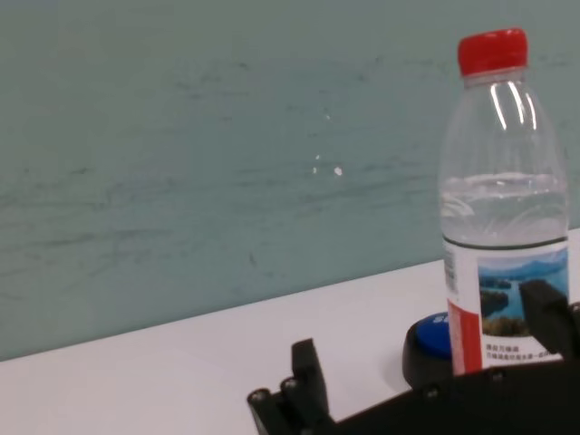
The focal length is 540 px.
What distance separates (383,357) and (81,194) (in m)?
0.31

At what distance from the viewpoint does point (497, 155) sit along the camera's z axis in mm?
267

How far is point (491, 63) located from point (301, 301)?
352 millimetres

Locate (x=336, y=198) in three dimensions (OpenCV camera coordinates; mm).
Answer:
(43, -31, 584)

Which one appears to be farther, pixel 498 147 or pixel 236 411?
pixel 236 411

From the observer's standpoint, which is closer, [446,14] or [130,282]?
[130,282]

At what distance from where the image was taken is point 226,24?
0.51 m

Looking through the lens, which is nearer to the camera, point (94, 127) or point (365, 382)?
point (365, 382)

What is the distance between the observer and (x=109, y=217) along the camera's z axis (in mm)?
514

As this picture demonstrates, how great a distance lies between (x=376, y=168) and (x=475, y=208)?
327 millimetres

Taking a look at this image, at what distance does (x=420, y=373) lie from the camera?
36.6 cm

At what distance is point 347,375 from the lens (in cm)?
41.1

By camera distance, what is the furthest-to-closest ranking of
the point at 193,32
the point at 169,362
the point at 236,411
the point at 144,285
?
the point at 144,285 → the point at 193,32 → the point at 169,362 → the point at 236,411

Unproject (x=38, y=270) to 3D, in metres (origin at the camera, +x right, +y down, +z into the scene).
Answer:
(-0.237, 0.039, 0.504)

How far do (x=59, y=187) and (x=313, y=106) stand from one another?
254 mm

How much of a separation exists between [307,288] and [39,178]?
0.28 meters

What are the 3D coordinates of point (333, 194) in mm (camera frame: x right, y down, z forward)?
(40, -36, 582)

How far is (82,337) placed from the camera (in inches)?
20.84

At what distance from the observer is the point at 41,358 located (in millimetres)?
504

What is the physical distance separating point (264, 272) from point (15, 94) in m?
0.28

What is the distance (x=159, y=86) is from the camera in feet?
1.66

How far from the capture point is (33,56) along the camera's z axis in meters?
0.47

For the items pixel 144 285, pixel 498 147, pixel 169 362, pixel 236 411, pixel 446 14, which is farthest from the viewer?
pixel 446 14
